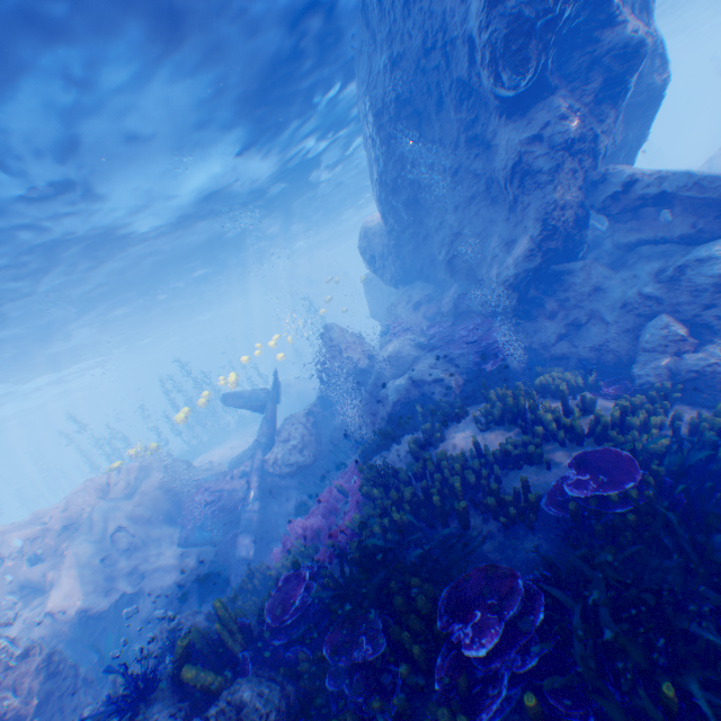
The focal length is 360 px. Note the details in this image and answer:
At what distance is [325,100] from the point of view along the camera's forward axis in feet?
45.6

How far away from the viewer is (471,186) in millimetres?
11344

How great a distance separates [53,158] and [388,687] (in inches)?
532

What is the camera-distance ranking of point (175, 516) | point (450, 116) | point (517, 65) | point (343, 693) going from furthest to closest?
point (175, 516) → point (450, 116) → point (517, 65) → point (343, 693)

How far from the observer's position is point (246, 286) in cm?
4669

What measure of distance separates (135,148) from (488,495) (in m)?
13.3

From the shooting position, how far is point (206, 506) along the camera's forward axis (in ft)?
42.4

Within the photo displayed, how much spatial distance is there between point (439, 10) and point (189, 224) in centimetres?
1445

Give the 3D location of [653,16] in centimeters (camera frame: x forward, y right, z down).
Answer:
(2697, 2195, -2575)

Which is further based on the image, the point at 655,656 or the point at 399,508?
the point at 399,508

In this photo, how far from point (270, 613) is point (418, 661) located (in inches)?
103

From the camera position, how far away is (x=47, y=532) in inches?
526

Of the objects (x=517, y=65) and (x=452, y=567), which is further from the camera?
(x=517, y=65)

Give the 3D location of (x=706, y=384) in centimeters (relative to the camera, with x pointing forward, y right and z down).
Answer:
(734, 705, 49)

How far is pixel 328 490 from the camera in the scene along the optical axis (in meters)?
11.0

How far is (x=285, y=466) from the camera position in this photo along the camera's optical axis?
1277cm

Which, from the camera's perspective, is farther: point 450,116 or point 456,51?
point 450,116

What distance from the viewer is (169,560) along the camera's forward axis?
39.7ft

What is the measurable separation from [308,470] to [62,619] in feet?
26.5

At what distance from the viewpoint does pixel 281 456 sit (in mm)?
12984

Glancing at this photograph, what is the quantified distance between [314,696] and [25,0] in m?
11.7

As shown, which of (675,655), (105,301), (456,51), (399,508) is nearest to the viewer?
(675,655)

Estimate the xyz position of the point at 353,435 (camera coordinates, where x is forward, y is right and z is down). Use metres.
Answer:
(14.38, -0.29, 2.99)
